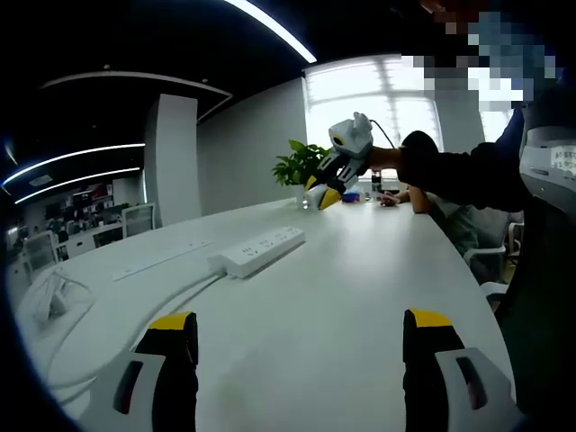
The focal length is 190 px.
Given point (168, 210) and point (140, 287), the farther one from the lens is point (168, 210).
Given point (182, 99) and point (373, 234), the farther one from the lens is point (182, 99).
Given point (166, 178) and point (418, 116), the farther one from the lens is point (166, 178).
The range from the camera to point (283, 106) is 2.4 m.
